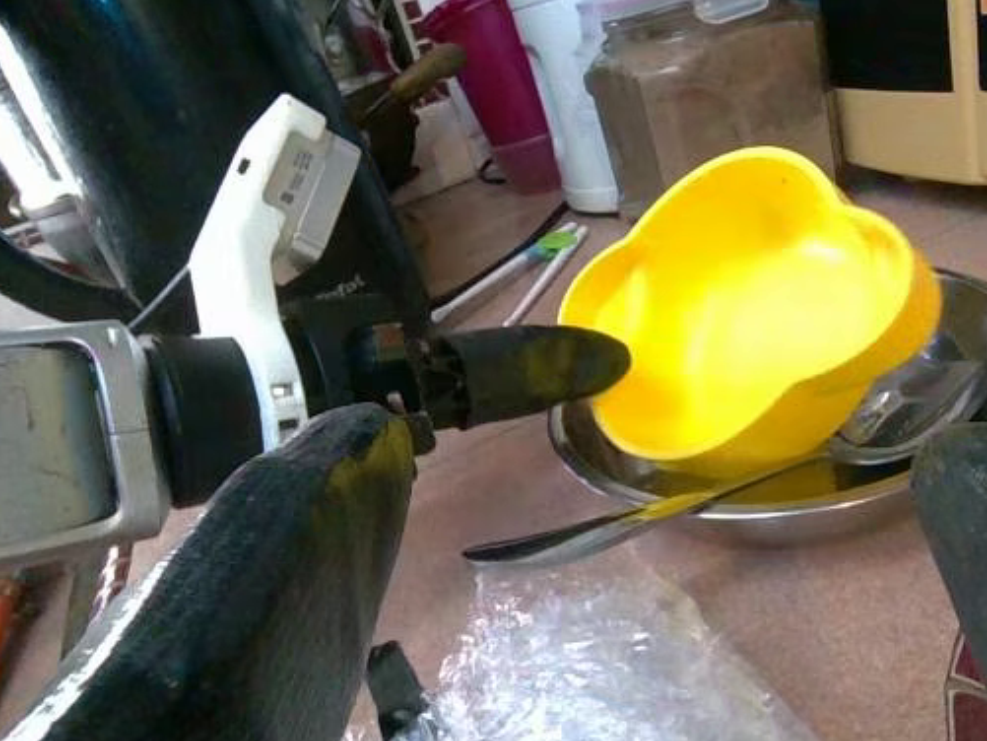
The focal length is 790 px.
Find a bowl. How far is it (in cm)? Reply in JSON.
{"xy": [753, 306], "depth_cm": 27.2}
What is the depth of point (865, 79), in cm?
40.1
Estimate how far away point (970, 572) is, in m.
0.088
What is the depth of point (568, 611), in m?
0.190
